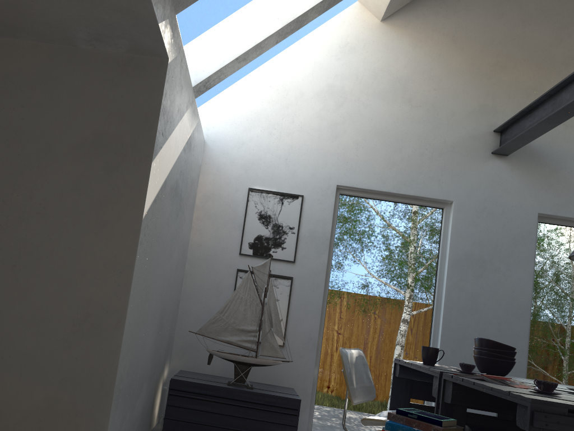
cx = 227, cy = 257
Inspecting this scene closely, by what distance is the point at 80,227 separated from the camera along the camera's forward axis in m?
2.37

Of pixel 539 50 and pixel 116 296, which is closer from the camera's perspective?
pixel 116 296

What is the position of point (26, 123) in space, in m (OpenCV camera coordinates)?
(-0.99, -0.66, 2.44)

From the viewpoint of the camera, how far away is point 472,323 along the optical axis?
4.00 metres

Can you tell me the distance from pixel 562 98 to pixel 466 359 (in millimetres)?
2042

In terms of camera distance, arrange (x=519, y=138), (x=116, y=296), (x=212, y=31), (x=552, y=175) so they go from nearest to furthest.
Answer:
(x=116, y=296), (x=212, y=31), (x=519, y=138), (x=552, y=175)

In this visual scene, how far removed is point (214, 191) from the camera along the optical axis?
420 centimetres

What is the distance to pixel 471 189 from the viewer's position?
13.5 ft

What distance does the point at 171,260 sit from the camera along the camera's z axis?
134 inches

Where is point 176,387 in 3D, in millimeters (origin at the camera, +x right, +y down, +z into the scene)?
(-358, 904, 3409)

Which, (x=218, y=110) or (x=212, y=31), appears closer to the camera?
(x=212, y=31)

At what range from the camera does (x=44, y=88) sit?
8.07ft

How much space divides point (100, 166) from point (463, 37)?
3.61m

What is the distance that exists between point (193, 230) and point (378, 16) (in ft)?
8.17

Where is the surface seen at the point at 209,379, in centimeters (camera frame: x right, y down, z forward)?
(-13, 91, 368)

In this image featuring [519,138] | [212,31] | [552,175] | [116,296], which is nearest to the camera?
[116,296]

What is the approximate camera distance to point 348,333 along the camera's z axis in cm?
412

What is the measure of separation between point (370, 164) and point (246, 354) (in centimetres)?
192

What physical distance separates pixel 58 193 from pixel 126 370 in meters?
0.94

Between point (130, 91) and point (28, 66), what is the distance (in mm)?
540

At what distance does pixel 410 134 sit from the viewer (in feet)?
13.8

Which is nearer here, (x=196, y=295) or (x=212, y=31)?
(x=212, y=31)

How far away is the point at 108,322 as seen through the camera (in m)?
2.32
